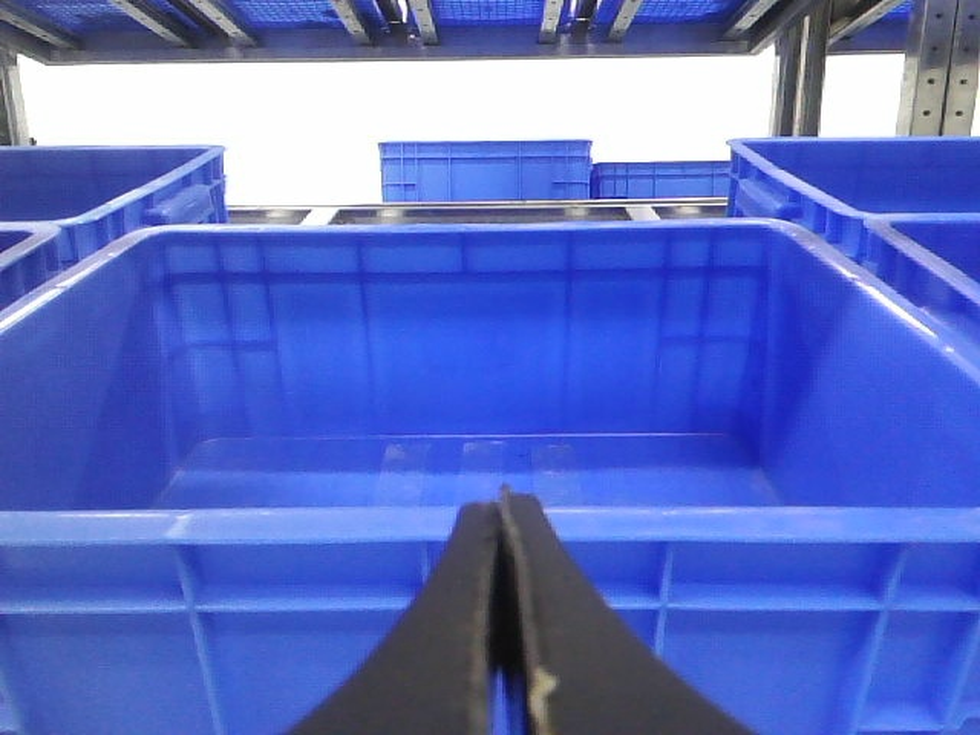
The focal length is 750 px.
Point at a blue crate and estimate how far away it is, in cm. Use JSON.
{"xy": [461, 169], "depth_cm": 145.5}
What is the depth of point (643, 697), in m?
0.07
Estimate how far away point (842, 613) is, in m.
0.22
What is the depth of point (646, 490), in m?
0.48
